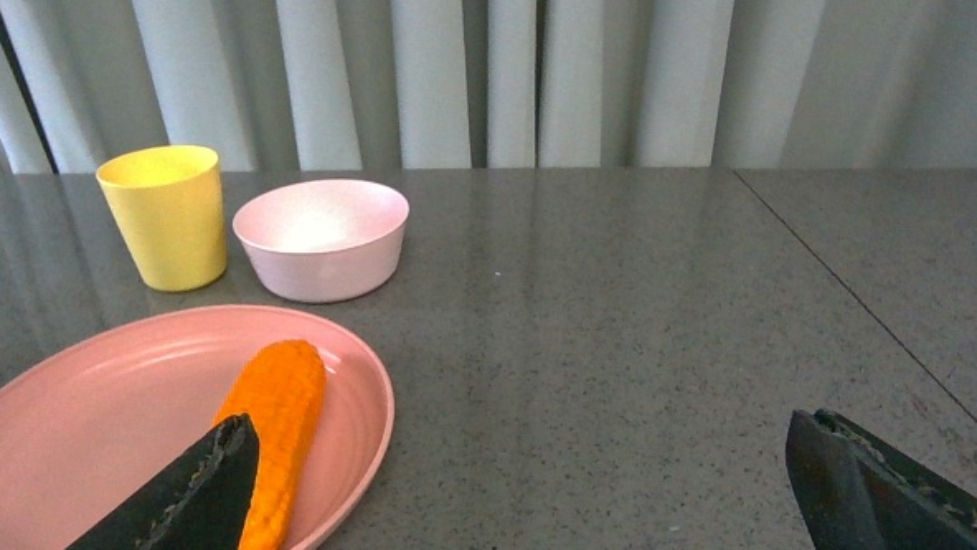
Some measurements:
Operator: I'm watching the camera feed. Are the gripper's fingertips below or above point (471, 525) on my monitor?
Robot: above
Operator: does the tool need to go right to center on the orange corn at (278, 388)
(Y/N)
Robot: N
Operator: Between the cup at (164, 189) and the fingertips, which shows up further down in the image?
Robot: the fingertips
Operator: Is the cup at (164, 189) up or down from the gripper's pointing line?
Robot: down
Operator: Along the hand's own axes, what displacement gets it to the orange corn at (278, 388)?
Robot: 88mm left, 126mm down and 162mm forward
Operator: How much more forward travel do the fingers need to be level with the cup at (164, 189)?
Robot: 302mm
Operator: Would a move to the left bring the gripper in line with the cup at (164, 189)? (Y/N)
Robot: Y
